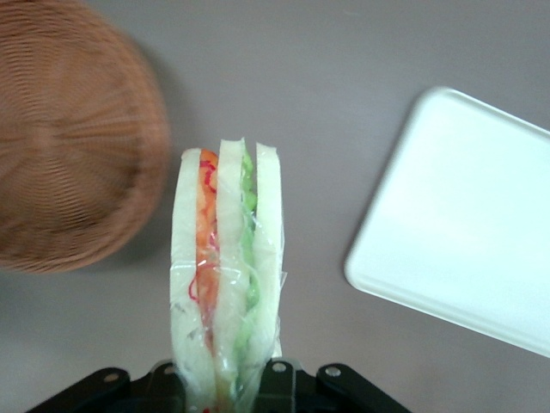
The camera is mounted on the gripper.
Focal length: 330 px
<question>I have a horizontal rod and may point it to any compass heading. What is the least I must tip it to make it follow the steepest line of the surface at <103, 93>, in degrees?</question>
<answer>5</answer>
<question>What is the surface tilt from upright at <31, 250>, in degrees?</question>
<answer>37</answer>
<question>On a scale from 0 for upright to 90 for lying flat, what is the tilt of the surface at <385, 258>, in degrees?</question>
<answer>90</answer>
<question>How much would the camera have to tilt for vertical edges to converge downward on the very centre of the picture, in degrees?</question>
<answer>11</answer>
